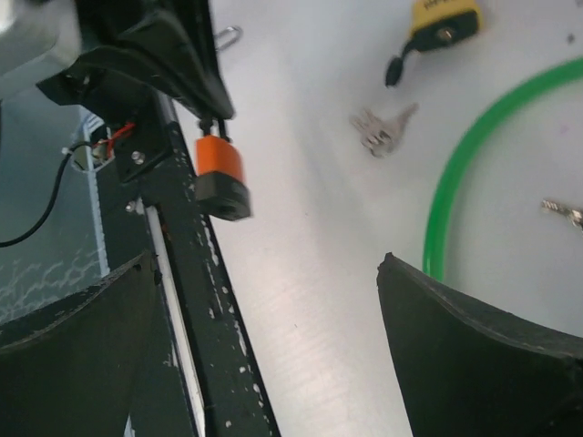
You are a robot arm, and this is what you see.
Say the depth of point (336,373).
=> 10.3 inches.
How far away does point (492,69) sit from the point where this was shot?
=> It's 11.4 inches away.
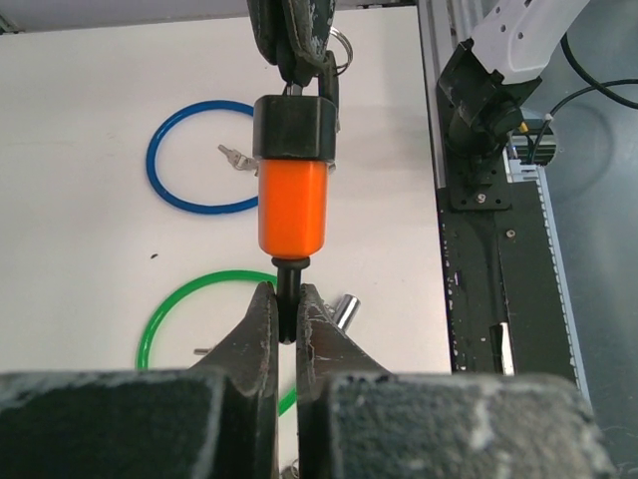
Say the depth of point (590,173).
=> 21.2 inches.
How far away does point (231,359) sit from the point where this was shot?
=> It's 3.2 inches away.
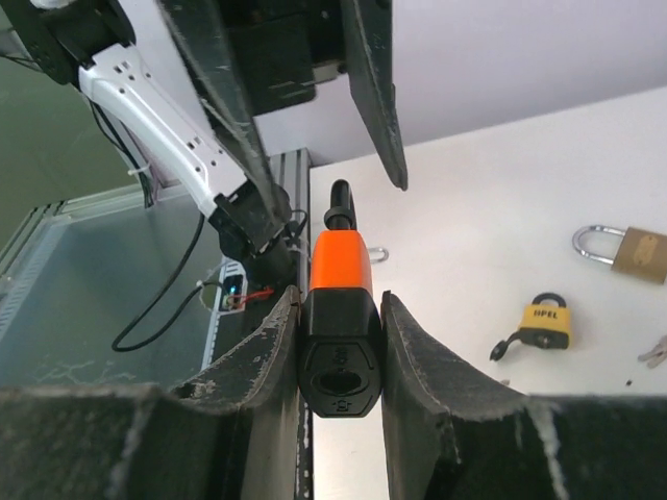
Say the depth of point (112,83).
=> 18.4 inches.
How far away does point (167,58) sit from the point where this was shot?
=> It's 28.1 inches away.
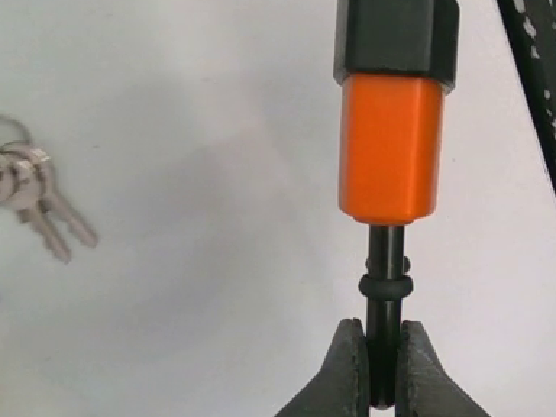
Say the depth of point (303,206).
=> 8.4 inches.
How far away does point (333,320) sit from the point where this was shot?
=> It's 8.9 inches away.
